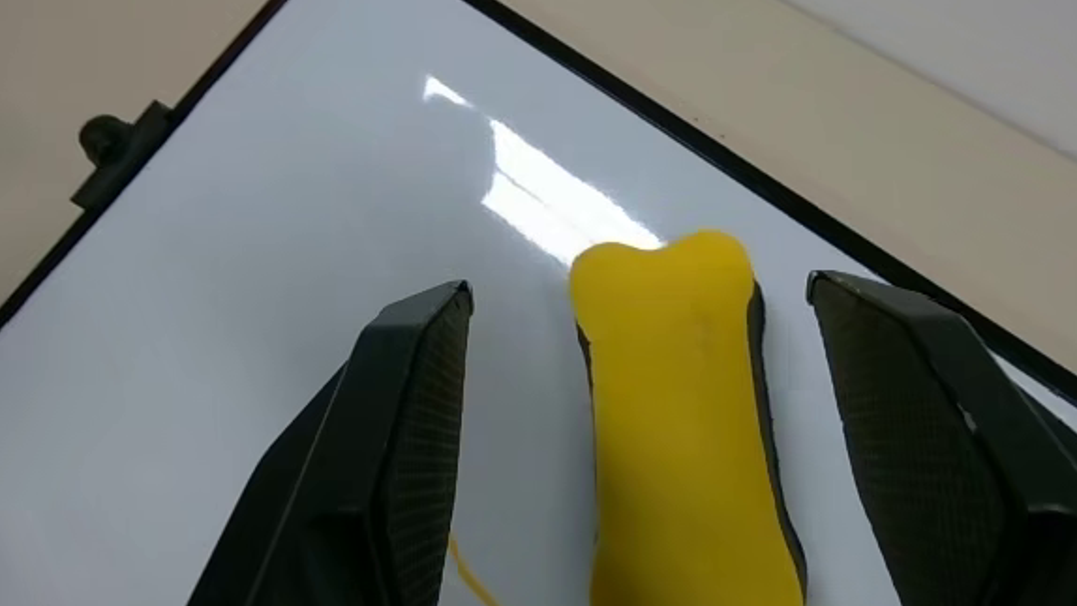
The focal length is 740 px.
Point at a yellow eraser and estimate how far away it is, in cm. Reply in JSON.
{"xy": [689, 439], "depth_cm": 13.2}
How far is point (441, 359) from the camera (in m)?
0.09
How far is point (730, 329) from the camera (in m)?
0.14
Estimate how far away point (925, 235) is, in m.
0.16
